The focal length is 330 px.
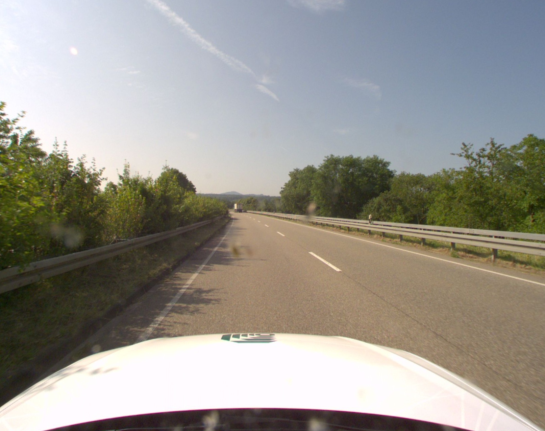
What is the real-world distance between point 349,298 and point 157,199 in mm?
7002

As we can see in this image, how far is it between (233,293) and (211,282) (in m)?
1.19

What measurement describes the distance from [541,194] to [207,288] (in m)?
39.6

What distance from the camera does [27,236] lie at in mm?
3735

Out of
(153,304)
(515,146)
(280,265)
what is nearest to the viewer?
(153,304)

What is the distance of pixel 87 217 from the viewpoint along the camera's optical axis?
6.27 meters

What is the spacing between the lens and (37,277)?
3.66m

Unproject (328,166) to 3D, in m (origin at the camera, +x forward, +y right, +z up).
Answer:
(75.44, 12.24, 10.92)

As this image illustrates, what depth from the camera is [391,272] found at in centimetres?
839

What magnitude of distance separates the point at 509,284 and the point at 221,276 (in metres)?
6.05

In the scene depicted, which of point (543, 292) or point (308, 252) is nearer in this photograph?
point (543, 292)

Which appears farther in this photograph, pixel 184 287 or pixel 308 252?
pixel 308 252

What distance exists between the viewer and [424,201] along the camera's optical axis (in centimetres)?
6388

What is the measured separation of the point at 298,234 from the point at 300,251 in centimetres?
898

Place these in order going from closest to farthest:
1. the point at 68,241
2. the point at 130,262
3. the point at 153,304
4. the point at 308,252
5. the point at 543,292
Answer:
the point at 153,304 < the point at 68,241 < the point at 543,292 < the point at 130,262 < the point at 308,252

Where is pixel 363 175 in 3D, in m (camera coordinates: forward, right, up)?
(74.24, 19.65, 8.67)

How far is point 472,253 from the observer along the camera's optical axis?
11894 millimetres

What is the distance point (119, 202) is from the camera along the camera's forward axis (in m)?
8.69

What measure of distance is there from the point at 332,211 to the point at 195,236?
58.5m

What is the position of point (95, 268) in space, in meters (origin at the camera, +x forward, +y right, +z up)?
(6.49, -3.68, -1.08)

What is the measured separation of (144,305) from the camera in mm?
5307

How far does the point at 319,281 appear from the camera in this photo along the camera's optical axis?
730 cm

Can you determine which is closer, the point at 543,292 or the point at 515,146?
the point at 543,292
